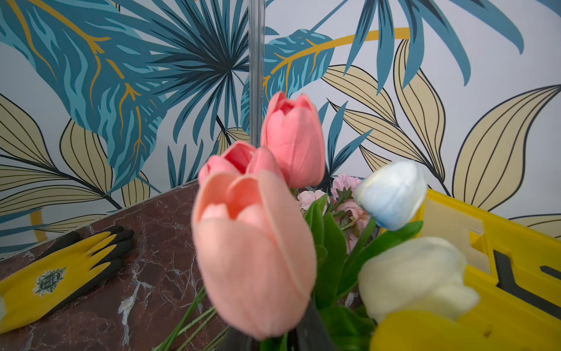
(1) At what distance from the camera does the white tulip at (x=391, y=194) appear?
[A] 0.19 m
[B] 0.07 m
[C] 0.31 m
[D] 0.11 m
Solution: [D]
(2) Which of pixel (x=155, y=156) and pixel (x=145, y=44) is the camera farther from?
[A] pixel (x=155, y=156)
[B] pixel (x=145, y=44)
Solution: [A]
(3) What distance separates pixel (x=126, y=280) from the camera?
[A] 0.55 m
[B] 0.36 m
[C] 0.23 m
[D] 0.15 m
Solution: [B]
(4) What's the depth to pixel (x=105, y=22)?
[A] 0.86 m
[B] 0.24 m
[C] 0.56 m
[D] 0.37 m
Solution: [D]
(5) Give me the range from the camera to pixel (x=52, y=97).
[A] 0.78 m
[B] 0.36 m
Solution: [B]
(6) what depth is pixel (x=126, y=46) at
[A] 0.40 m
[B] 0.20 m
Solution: [A]
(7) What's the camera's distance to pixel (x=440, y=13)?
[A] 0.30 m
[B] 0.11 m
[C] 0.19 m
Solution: [A]
